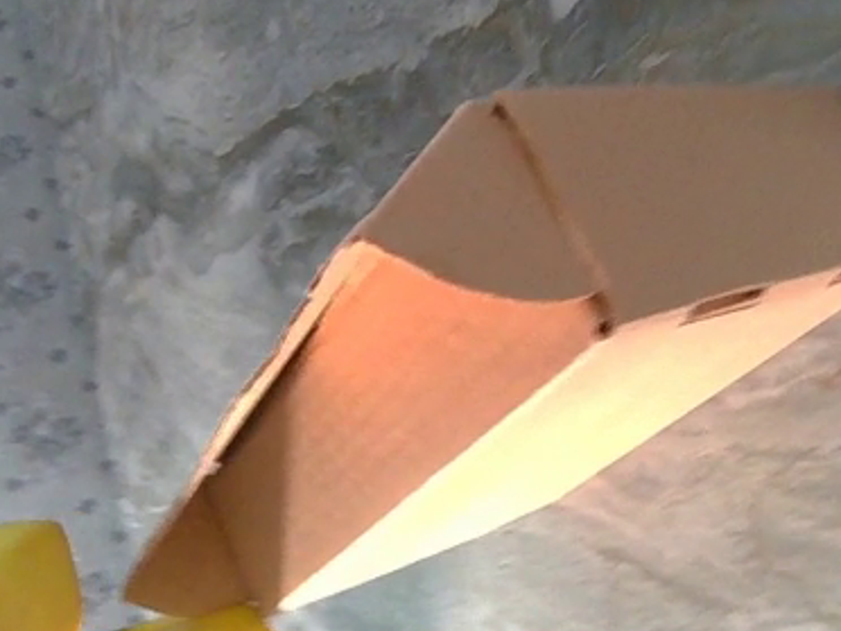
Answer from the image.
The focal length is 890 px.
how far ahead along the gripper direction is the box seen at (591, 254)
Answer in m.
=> 0.041 m
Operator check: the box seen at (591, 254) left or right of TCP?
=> Right
